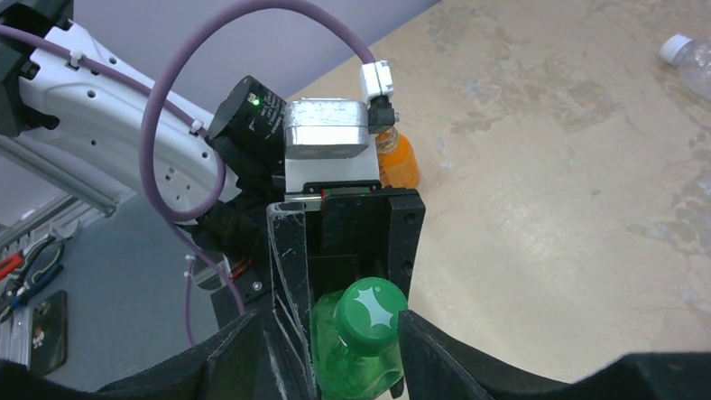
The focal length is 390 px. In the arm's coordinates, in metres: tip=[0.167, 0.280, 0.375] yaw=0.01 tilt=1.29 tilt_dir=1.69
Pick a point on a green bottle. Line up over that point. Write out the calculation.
Green bottle: at (353, 324)
Going straight down, the gripper lands at: (345, 331)
Offset right in the picture ≈ 0.003 m
Offset up in the picture ≈ 0.002 m
Picture right, in the arm's axes = (cos(yaw), sin(yaw)) = (cos(0.01), sin(0.01)) = (1.000, 0.010)
Picture up, in the arm's axes = (-sin(yaw), cos(yaw)) = (-0.010, 1.000)
Move = offset right * picture right + offset up * picture up = 0.003 * (1.000, 0.010) + 0.002 * (-0.010, 1.000) = (0.003, 0.002) m
New position = tip + move = (0.167, 0.280) + (0.003, 0.002) = (0.170, 0.282) m
Distance to move = sqrt(0.003^2 + 0.002^2) = 0.004 m
Already lined up (within 0.02 m)? 0.004 < 0.02, so yes
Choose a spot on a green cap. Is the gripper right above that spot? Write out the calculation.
Green cap: at (372, 302)
Going straight down, the gripper lands at: (345, 331)
Offset right in the picture ≈ 0.011 m
Offset up in the picture ≈ 0.011 m
Picture right, in the arm's axes = (cos(yaw), sin(yaw)) = (cos(0.01), sin(0.01)) = (1.000, 0.010)
Picture up, in the arm's axes = (-sin(yaw), cos(yaw)) = (-0.010, 1.000)
Move = offset right * picture right + offset up * picture up = 0.011 * (1.000, 0.010) + 0.011 * (-0.010, 1.000) = (0.011, 0.011) m
New position = tip + move = (0.167, 0.280) + (0.011, 0.011) = (0.178, 0.291) m
Distance to move = sqrt(0.011^2 + 0.011^2) = 0.016 m
Lined up (within 0.02 m)? 0.016 < 0.02, so yes
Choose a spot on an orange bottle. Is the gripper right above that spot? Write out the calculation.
Orange bottle: at (399, 166)
Going straight down, the gripper lands at: (345, 331)
Offset right in the picture ≈ -0.006 m (measured parallel to the ground, though from here the point appears right of the landing spot)
Offset up in the picture ≈ 0.285 m
Picture right, in the arm's axes = (cos(yaw), sin(yaw)) = (cos(0.01), sin(0.01)) = (1.000, 0.010)
Picture up, in the arm's axes = (-sin(yaw), cos(yaw)) = (-0.010, 1.000)
Move = offset right * picture right + offset up * picture up = -0.006 * (1.000, 0.010) + 0.285 * (-0.010, 1.000) = (-0.009, 0.285) m
New position = tip + move = (0.167, 0.280) + (-0.009, 0.285) = (0.158, 0.565) m
Distance to move = sqrt((-0.009)^2 + 0.285^2) = 0.285 m
Lined up (within 0.02 m)? 0.285 >= 0.02, so no
